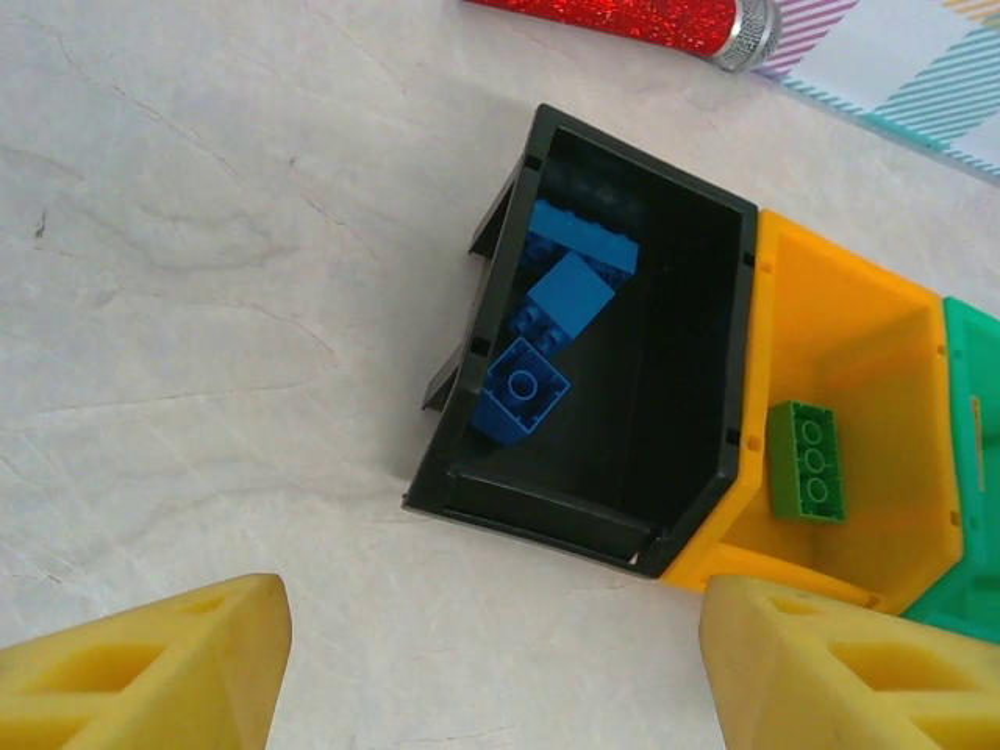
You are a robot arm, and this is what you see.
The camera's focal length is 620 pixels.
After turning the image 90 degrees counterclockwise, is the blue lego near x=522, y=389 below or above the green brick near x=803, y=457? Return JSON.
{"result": "below"}

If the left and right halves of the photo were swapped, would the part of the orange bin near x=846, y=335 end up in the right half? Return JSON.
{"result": "no"}

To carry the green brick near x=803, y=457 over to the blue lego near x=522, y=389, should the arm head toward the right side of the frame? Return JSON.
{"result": "no"}

